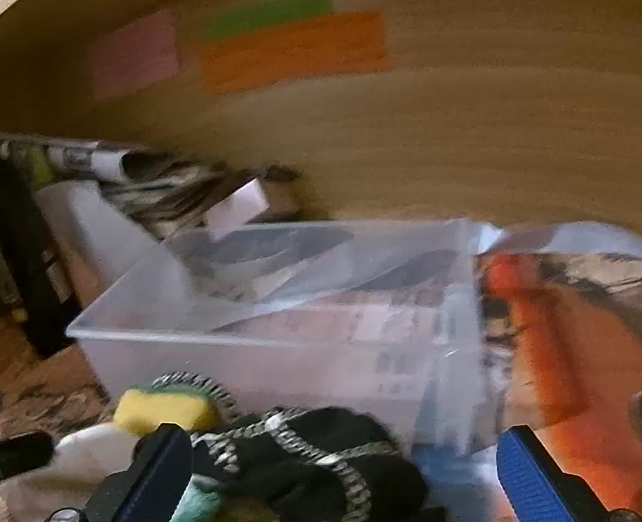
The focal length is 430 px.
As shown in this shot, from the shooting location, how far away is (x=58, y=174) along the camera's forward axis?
1.329 ft

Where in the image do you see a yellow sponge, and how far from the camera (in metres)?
[158, 409], 0.223 metres

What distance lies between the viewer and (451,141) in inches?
15.55

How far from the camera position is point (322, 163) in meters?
0.451

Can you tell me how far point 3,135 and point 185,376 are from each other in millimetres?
436

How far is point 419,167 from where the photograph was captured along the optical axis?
418 millimetres

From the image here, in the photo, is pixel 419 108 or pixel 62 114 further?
pixel 62 114

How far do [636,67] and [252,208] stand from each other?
39.4cm

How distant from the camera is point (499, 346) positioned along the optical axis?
297 millimetres

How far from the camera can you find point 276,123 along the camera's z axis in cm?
45.0

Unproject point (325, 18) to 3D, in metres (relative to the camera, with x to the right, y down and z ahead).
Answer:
(0.001, -0.241, 0.382)

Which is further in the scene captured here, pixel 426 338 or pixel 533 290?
pixel 533 290

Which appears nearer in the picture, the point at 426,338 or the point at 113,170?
the point at 426,338

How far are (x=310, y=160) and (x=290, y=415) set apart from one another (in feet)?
1.017

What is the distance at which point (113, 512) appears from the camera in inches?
2.57

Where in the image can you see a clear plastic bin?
(285, 339)

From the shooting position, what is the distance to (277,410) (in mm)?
211

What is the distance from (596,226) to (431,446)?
11.46 inches

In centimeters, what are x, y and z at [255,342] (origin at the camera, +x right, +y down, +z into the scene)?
(-3.3, 4.1, 21.6)
